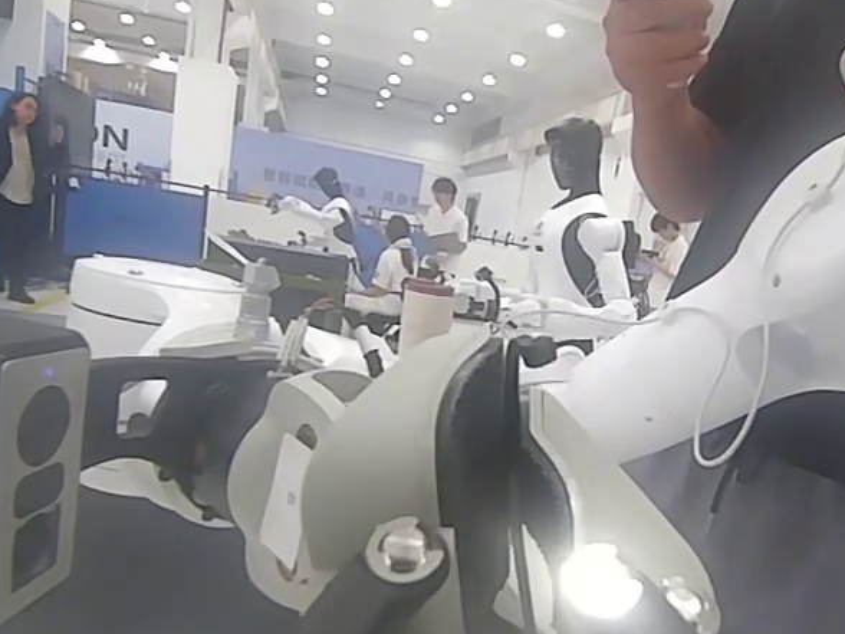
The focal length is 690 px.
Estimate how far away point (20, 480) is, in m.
0.143
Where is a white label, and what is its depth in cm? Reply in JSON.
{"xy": [282, 531], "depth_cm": 21.3}
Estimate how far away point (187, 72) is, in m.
6.714
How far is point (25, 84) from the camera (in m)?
5.229
